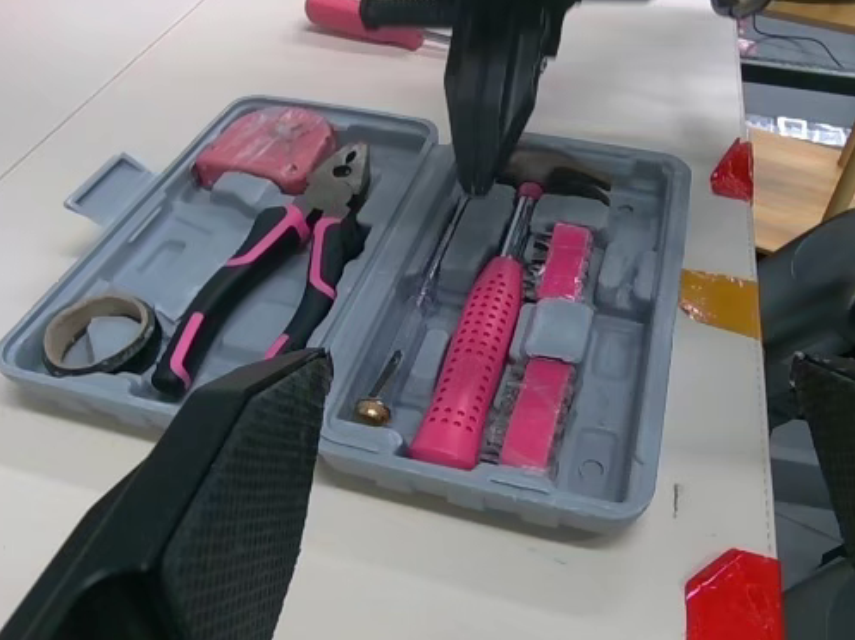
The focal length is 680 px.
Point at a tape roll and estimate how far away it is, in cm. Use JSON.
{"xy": [73, 319], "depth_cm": 27.4}
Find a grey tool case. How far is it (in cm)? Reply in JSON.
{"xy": [172, 231], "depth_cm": 32.1}
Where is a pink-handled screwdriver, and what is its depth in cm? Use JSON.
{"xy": [336, 12], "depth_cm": 45.4}
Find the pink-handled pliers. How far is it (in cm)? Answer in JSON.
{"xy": [320, 215], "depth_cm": 31.6}
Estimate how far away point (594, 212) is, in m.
0.319
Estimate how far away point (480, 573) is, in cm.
22.0
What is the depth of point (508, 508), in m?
0.228
